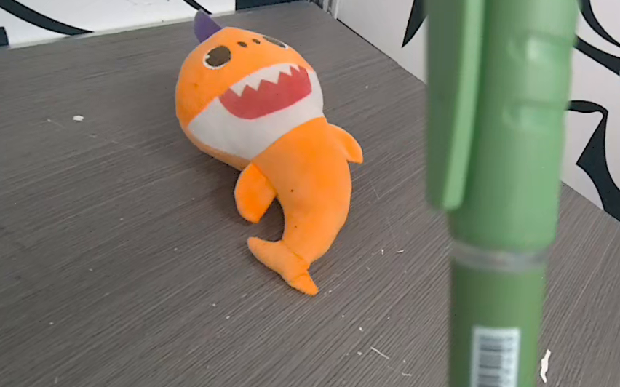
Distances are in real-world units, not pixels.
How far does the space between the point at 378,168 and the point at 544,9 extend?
19.96 inches

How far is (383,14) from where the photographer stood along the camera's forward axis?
0.800m

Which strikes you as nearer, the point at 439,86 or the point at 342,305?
the point at 439,86

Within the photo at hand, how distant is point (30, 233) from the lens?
42.6 cm

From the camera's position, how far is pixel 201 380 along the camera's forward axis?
1.155ft

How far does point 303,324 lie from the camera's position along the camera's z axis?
392 millimetres

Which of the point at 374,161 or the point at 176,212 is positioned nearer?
the point at 176,212

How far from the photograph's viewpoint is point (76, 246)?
1.385ft

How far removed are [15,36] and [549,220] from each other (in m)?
0.660

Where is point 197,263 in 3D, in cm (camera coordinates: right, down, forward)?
(-8.0, 5.2, 42.3)

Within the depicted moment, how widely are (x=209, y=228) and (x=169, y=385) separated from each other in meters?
0.136

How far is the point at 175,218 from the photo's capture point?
0.454m

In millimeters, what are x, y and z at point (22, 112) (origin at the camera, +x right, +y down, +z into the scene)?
(-223, -58, 518)

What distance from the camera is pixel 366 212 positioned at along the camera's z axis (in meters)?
0.494

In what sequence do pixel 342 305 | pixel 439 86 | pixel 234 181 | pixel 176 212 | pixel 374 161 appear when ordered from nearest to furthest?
pixel 439 86, pixel 342 305, pixel 176 212, pixel 234 181, pixel 374 161

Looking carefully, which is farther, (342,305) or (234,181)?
(234,181)

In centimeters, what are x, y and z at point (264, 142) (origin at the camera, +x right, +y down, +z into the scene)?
(-3.1, -3.8, 44.5)

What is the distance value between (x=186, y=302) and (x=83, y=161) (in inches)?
6.25

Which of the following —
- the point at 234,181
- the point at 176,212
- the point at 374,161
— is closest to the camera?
the point at 176,212

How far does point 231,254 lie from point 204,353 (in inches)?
3.49

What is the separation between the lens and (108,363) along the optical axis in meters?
0.357

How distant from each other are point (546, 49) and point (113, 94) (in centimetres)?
55.3

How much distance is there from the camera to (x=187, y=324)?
38.3 cm
